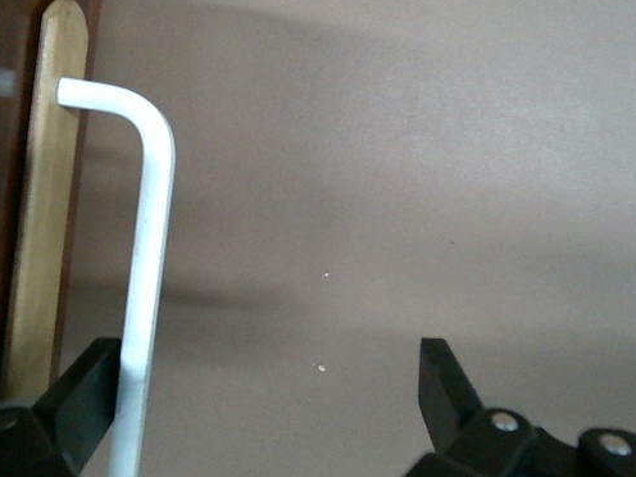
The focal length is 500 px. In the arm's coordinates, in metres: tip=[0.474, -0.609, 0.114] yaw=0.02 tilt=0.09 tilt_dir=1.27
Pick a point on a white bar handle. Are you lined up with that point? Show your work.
White bar handle: at (78, 94)
Where the gripper would land: (280, 284)
Offset right in the image ≈ -0.047 m
Offset up in the image ≈ 0.084 m
Image right, in the arm's axes = (cos(yaw), sin(yaw)) = (cos(0.02), sin(0.02)) = (1.000, 0.020)
Image up, in the arm's axes = (-sin(yaw), cos(yaw)) = (-0.020, 1.000)
Move = offset right * image right + offset up * image up = -0.047 * (1.000, 0.020) + 0.084 * (-0.020, 1.000) = (-0.049, 0.083) m
Goal = tip + move = (0.474, -0.609) + (-0.049, 0.083) = (0.425, -0.526) m
Length of the move = sqrt((-0.049)^2 + 0.083^2) = 0.096 m
Lined up (within 0.02 m)? 0.096 >= 0.02, so no
